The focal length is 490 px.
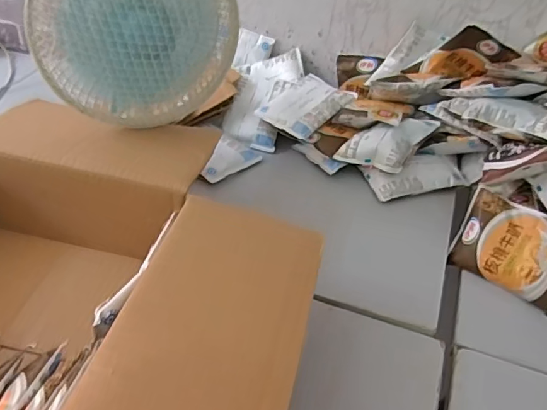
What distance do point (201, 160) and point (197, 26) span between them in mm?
174

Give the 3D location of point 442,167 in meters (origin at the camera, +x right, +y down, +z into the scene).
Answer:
(0.231, -0.053, 0.667)

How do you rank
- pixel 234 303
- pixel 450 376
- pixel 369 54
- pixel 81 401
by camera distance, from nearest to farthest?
pixel 81 401 → pixel 234 303 → pixel 450 376 → pixel 369 54

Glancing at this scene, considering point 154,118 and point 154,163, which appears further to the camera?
point 154,118

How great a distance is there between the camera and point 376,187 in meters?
0.647

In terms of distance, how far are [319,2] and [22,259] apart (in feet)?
1.788

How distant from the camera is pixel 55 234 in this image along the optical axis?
527 mm

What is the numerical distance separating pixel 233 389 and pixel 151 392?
0.169 ft

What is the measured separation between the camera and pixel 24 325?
1.520 ft

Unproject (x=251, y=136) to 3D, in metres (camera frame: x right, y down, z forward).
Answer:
(-0.033, -0.103, 0.725)

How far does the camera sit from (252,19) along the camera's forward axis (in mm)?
787

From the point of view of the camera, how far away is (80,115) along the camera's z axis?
1.723 feet

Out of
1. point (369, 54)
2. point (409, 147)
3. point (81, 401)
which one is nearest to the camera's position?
point (81, 401)

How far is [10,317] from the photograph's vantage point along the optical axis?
469 millimetres

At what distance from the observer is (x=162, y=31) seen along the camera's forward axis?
1.533 feet

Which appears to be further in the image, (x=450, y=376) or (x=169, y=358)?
(x=450, y=376)

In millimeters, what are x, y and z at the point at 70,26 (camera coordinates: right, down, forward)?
(-209, -184, 493)

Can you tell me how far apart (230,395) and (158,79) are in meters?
0.320

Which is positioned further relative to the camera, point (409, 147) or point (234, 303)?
point (409, 147)

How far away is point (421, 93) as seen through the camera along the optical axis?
68.1 cm

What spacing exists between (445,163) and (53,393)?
0.549 m

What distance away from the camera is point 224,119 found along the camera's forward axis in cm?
74.6

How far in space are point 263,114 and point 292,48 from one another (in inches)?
6.16
